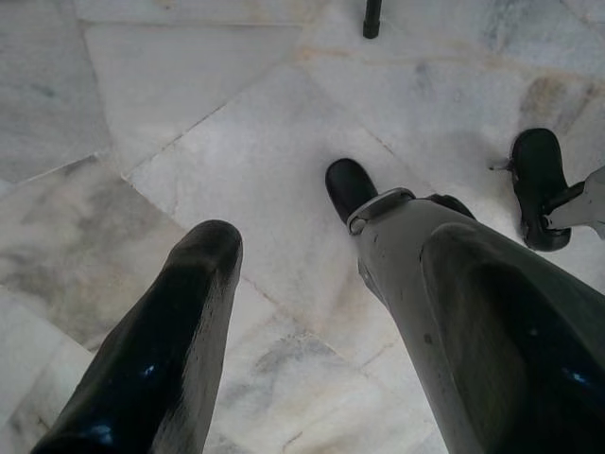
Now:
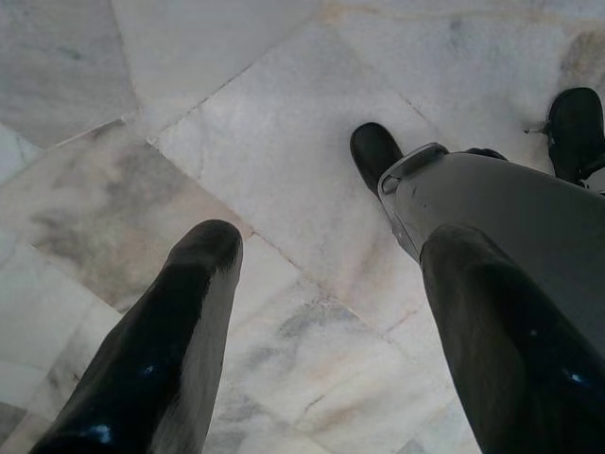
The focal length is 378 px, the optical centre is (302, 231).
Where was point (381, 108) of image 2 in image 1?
[353, 145]
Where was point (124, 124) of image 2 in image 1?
[97, 160]
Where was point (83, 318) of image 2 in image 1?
[51, 357]
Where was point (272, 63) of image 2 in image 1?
[246, 102]
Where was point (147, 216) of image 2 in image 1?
[120, 251]
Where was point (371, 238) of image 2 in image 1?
[346, 272]
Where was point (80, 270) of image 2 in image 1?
[49, 307]
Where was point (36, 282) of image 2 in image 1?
[0, 320]
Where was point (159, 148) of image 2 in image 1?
[132, 183]
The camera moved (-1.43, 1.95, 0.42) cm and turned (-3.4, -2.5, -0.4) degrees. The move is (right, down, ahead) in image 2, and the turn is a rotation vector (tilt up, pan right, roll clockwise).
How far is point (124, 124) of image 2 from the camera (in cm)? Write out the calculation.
Same point in image 1: (97, 160)
Lens distortion: small
With the camera's turn undone = (97, 160) rotated by (3.4, 2.5, 0.4) degrees = (116, 137)
Shift in y = 137 - 124 = 13 px
Pixels from centre = 137 - 231 = -94 px
Depth = (focal length * move down - pixels from centre * move ahead) / shift = (378 * 1.95 - (-94) * 0.42) / 13 = (737.1 - (-39.48)) / 13 = 776.58 / 13 = 59.7 cm
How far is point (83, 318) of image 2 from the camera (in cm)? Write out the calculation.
Same point in image 1: (51, 357)
Lens distortion: small
With the camera's turn undone = (51, 357) rotated by (3.4, 2.5, 0.4) degrees = (77, 328)
Shift in y = 328 - 318 = 10 px
Pixels from centre = 328 - 231 = 97 px
Depth = (focal length * move down - pixels from centre * move ahead) / shift = (378 * 1.95 - 97 * 0.42) / 10 = (737.1 - 40.74) / 10 = 696.36 / 10 = 69.6 cm
